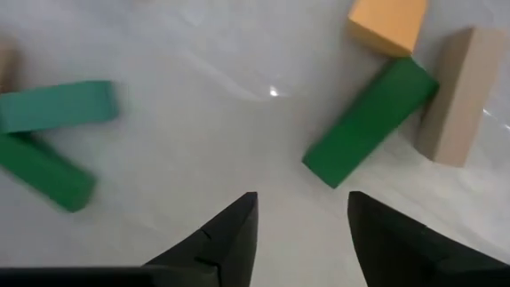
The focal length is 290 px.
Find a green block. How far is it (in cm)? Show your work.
Position in the image: (403, 87)
Endpoints: (313, 171), (422, 69)
Apparent size = sqrt((422 - 313)^2 + (171 - 69)^2) = 149 px
Physical size: about 7.4 cm
Depth = focal length * physical size / apparent size = 290 * 7.4 / 149 = 14.4 cm
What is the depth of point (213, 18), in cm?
16.2
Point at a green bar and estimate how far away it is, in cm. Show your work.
Position in the image: (30, 159)
Endpoints: (32, 186), (54, 152)
Apparent size = sqrt((54 - 32)^2 + (186 - 152)^2) = 40 px
Physical size: about 2.5 cm
Depth = focal length * physical size / apparent size = 290 * 2.5 / 40 = 18.1 cm
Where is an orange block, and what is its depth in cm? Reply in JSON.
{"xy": [386, 20], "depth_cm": 11.8}
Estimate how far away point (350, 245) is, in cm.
18.0
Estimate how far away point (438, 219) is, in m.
0.17
